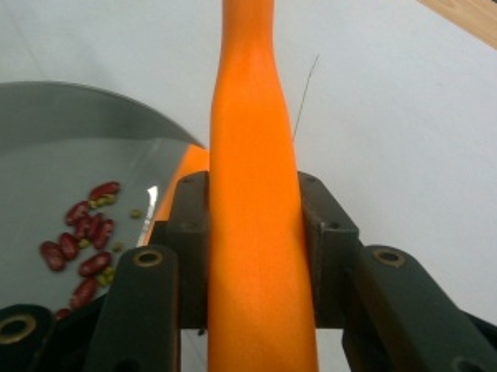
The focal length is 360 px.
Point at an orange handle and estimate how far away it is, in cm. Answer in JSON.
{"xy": [260, 321], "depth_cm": 7.3}
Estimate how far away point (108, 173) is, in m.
0.205
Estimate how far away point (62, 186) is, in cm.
19.9
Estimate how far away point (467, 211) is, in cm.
19.8
